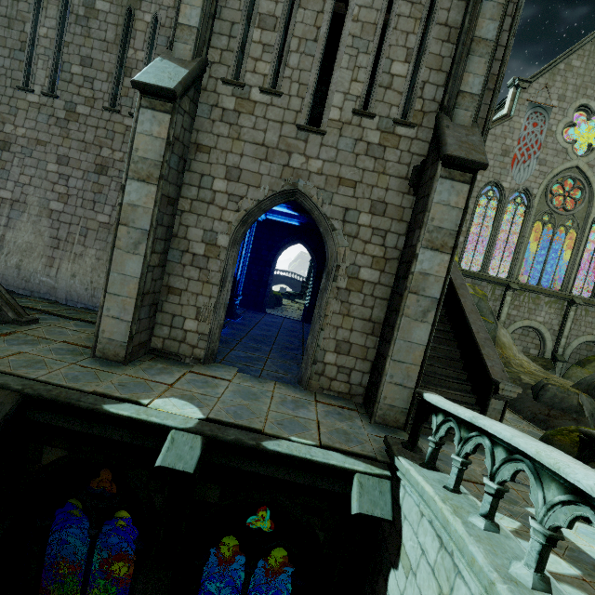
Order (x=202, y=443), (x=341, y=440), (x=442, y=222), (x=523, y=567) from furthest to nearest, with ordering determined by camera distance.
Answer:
(x=442, y=222), (x=341, y=440), (x=202, y=443), (x=523, y=567)

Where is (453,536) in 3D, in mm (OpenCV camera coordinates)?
(1717, 2639, 3279)

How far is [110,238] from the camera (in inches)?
417

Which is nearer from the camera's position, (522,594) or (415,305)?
(522,594)

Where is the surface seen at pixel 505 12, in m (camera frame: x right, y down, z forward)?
(4.74, -6.51, 6.79)

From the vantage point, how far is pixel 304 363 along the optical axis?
8.05 meters

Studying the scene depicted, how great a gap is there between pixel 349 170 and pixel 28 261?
11.4m

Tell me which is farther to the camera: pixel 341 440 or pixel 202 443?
pixel 341 440

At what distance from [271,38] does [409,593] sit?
11.1 metres

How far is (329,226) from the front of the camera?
24.8 ft

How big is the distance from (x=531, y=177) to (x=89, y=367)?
29027mm

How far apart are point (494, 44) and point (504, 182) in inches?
759

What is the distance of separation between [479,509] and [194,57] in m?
9.99

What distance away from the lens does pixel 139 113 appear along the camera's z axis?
6445 mm

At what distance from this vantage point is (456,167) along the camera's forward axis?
6.36 metres

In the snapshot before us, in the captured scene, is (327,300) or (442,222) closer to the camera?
(442,222)

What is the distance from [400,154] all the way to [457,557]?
7.67 m

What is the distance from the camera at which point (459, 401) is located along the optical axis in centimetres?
766

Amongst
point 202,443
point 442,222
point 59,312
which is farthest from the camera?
point 59,312

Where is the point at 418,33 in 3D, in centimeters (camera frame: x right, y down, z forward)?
(292, -637, 717)

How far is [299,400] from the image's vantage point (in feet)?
23.7

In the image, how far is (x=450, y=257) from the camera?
6.54 meters

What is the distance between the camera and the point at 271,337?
509 inches
